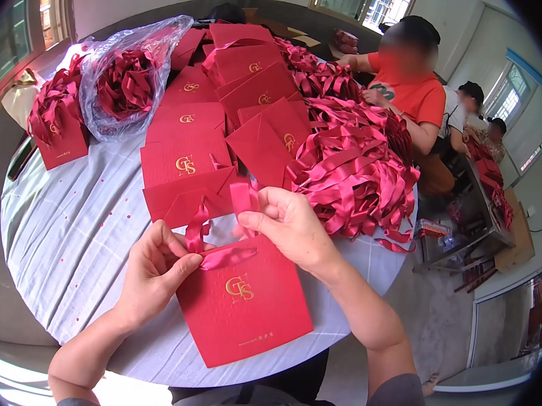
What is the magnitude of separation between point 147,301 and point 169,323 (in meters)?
0.095

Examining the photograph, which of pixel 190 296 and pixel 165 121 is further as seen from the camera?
pixel 165 121

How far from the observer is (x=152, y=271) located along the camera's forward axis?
0.565 feet

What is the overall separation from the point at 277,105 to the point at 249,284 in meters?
0.280

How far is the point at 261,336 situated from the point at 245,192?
169 mm

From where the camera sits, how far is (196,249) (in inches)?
8.30

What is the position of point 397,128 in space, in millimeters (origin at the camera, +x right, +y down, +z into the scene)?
(314, -184, 424)

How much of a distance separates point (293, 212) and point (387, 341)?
23.4 cm

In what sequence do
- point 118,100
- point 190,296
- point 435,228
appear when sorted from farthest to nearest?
point 435,228, point 118,100, point 190,296

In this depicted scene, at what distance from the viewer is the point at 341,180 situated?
29.8 cm

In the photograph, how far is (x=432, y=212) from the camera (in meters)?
1.587

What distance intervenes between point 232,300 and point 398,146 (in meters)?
0.496

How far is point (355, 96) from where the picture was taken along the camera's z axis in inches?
18.40

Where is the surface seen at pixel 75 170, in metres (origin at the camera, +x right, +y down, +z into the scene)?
(-0.402, -0.071, 0.286)

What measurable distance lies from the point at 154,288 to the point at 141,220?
0.529 feet

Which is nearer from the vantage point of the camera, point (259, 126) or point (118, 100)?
point (259, 126)

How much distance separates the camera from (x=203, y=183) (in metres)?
0.291

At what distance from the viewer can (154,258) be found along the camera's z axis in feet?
0.590

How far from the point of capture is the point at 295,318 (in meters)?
0.222

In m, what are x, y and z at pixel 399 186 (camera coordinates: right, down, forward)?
(0.199, -0.026, 0.279)

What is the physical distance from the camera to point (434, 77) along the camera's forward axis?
51.4 centimetres

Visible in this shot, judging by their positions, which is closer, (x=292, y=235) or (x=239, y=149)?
(x=292, y=235)

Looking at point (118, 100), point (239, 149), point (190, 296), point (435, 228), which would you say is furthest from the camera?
point (435, 228)
